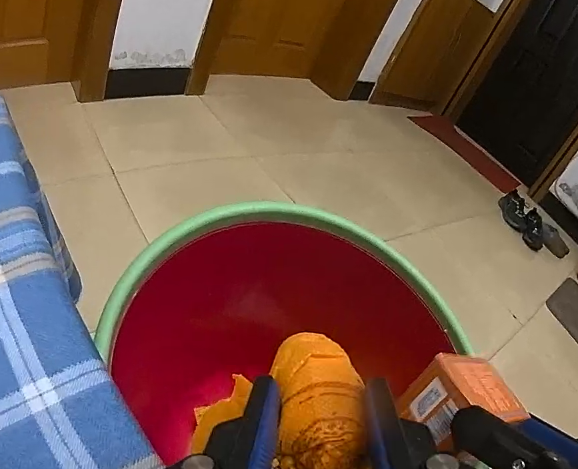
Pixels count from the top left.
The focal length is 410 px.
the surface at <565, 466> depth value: 0.097 meters
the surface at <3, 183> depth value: 0.203 meters
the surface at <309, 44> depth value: 2.080 meters
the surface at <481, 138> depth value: 2.615 meters
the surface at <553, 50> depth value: 2.098 meters
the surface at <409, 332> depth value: 0.299 meters
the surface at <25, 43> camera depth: 1.197 meters
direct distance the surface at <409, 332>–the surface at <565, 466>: 0.201 meters
